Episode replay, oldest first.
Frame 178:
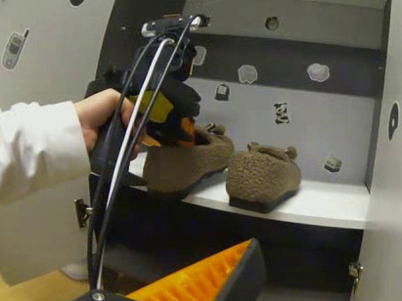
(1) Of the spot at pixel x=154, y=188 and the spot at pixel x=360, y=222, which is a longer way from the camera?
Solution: Probably the spot at pixel x=154, y=188.
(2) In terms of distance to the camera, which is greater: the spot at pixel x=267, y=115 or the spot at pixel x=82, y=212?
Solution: The spot at pixel x=267, y=115, it's more distant.
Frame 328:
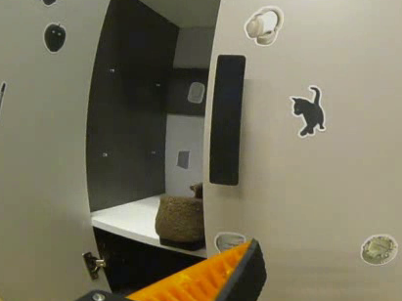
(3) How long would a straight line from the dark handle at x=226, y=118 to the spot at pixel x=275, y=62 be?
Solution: Somewhere around 9.2 cm.
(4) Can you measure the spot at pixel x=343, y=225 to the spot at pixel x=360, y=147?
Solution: The distance is about 10.0 cm.
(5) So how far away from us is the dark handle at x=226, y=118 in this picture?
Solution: It's 30.7 cm away.
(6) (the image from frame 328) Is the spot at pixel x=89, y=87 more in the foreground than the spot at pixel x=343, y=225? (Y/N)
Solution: N
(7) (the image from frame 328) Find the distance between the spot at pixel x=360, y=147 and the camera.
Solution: 29.1 cm from the camera.
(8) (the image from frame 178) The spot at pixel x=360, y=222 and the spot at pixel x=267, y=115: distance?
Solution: Somewhere around 40.1 cm.
